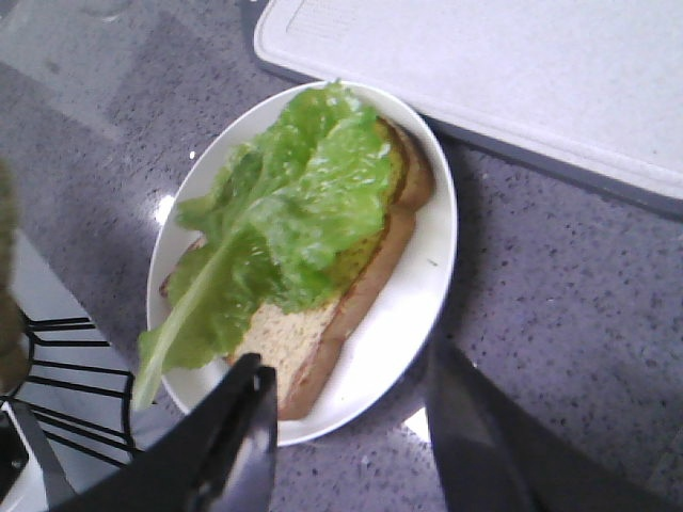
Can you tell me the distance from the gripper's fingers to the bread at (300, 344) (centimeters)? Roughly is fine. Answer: 11 cm
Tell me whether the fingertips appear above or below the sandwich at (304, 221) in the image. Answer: below
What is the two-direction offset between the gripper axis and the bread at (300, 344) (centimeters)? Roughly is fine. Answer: 2 cm to the left, 5 cm down
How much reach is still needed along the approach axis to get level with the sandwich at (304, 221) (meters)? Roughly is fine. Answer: 0.10 m
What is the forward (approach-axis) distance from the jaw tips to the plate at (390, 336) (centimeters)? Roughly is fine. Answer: 10 cm
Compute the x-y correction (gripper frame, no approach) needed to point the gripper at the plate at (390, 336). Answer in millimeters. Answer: 18 mm to the right, 43 mm down
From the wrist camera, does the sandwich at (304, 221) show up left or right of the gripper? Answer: left
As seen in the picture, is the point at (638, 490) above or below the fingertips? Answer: below
